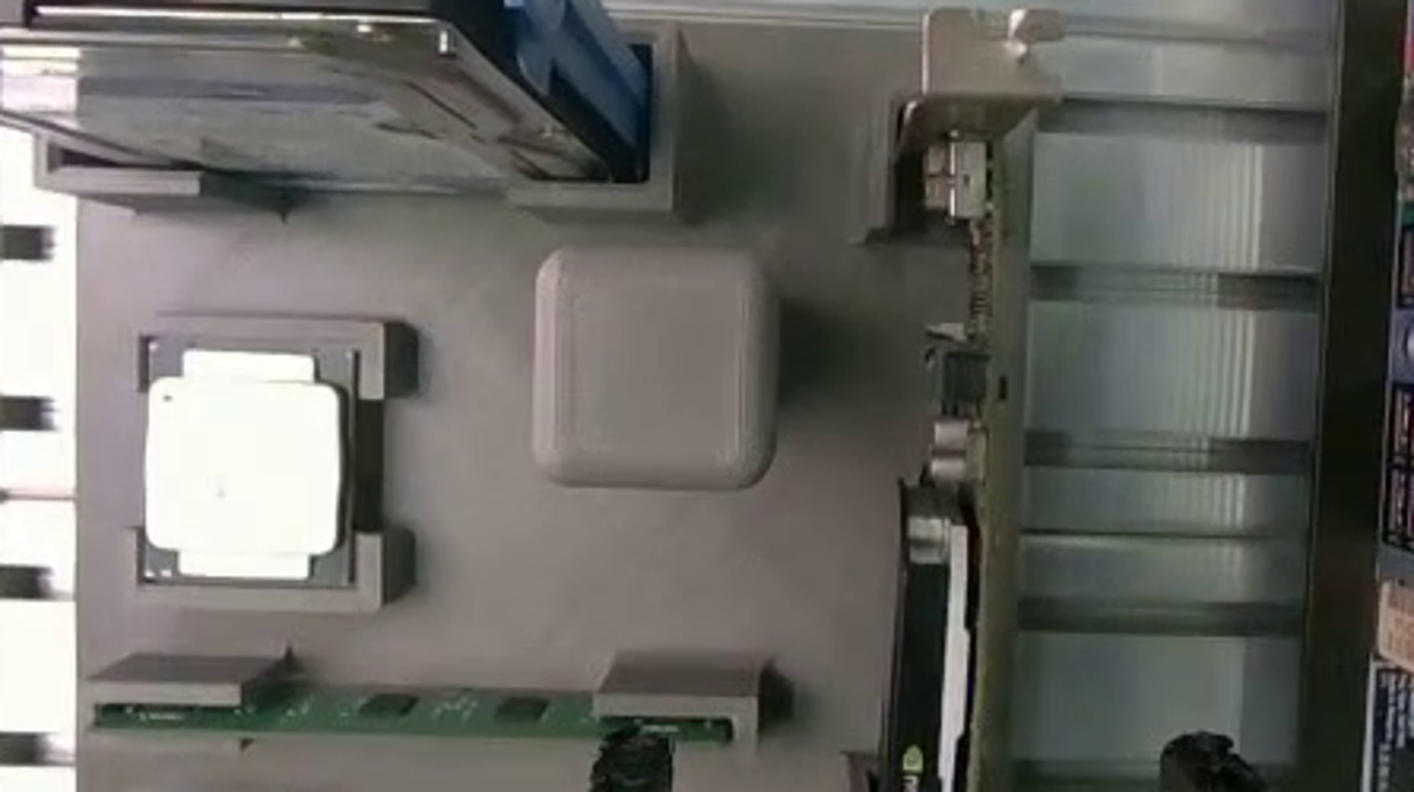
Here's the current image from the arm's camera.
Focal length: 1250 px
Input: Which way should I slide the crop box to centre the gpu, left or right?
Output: right
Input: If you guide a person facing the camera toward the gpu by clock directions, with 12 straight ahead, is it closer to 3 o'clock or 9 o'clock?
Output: 9 o'clock
